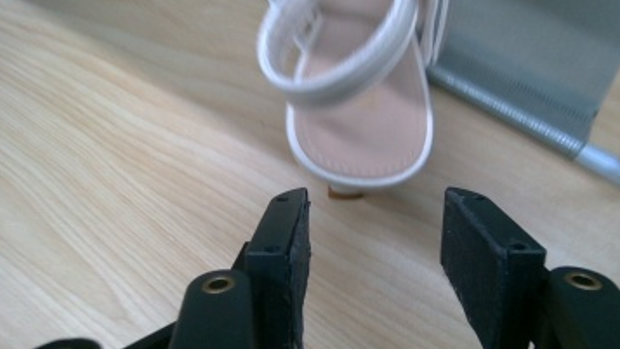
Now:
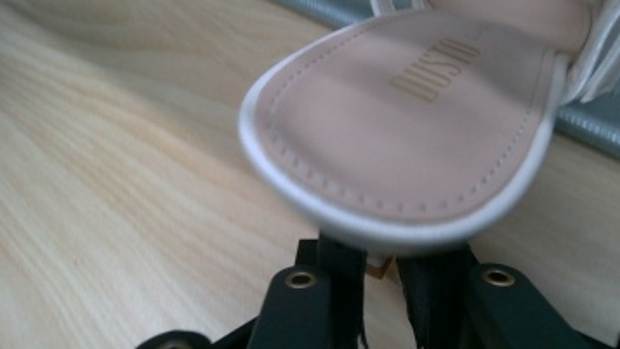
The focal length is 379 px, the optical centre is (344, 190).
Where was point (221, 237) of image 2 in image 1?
[163, 141]
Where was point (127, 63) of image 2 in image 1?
[69, 7]
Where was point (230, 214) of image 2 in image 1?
[169, 125]
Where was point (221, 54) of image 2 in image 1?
[154, 4]
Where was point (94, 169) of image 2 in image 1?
[50, 93]
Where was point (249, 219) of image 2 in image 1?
[184, 129]
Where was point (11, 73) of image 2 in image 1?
out of view
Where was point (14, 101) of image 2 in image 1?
out of view
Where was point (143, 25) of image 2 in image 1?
out of view
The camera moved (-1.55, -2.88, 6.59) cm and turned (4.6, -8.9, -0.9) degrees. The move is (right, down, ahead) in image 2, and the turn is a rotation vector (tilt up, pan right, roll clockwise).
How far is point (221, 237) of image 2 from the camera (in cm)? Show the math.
Same point in image 1: (163, 141)
Lens distortion: small
Without the rotation = (163, 141) rotated by (-4.6, 8.9, 0.9) degrees = (232, 171)
Disparity in y = 171 - 237 = -66 px
Pixels from centre = 171 - 190 = -19 px
Depth = (focal length × move down - pixels from centre × move ahead) / disparity = (379 × (-2.88) - (-19) × 6.59) / (-66) = (-1091.52 - (-125.21)) / (-66) = -966.31 / (-66) = 14.6 cm
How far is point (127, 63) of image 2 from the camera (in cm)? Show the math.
Same point in image 1: (69, 7)
Lens distortion: small
Without the rotation = (69, 7) rotated by (-4.6, 8.9, 0.9) degrees = (160, 54)
Disparity in x = 160 - 127 = 33 px
Pixels from centre = 160 - 344 = -184 px
Depth = (focal length × move right - pixels from centre × move ahead) / disparity = (379 × (-1.55) - (-184) × 6.59) / 33 = (-587.45 - (-1212.56)) / 33 = 625.11 / 33 = 18.9 cm
